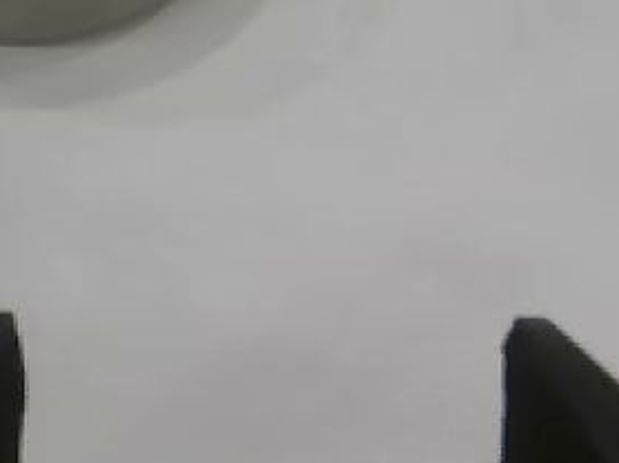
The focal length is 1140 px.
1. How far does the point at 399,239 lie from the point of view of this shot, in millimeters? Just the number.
399
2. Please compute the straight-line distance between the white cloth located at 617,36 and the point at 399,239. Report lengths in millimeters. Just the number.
132
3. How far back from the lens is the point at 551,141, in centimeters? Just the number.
42.2
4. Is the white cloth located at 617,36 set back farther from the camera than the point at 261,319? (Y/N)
Y
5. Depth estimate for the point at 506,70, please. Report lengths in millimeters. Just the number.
442
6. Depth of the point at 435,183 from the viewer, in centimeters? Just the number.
41.2
